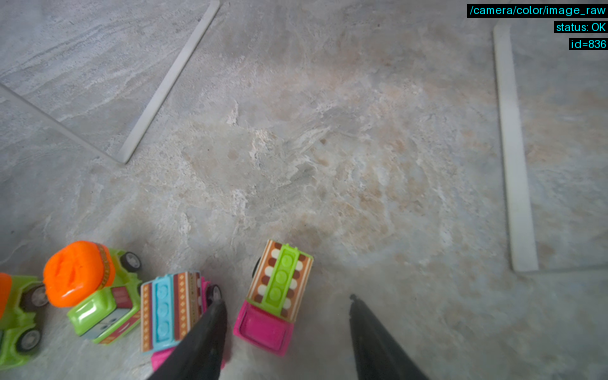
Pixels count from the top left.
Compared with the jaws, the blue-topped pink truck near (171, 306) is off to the left.
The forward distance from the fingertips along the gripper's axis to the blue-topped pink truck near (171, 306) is 0.2 inches.
